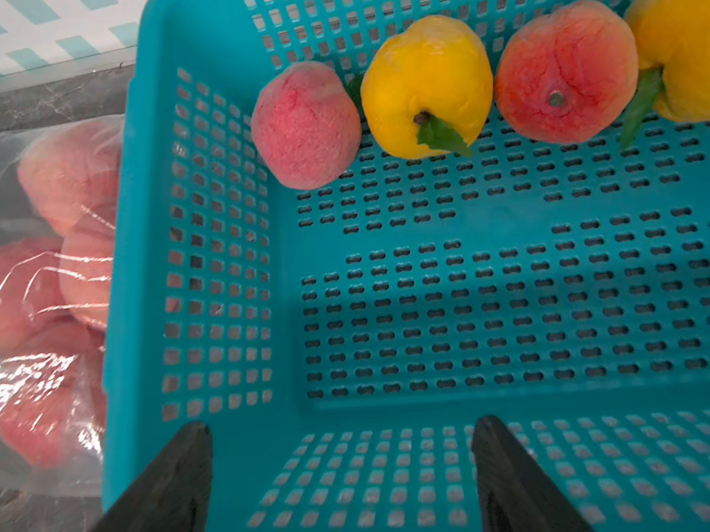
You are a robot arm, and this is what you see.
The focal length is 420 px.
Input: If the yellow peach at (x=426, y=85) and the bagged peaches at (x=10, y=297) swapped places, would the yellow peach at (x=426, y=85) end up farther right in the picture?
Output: No.
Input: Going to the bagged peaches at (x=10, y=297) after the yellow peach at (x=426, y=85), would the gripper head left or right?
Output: Left.
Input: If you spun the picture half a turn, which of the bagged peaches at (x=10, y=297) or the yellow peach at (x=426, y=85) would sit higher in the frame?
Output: The bagged peaches.
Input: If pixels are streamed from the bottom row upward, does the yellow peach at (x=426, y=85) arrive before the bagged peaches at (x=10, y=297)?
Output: No.
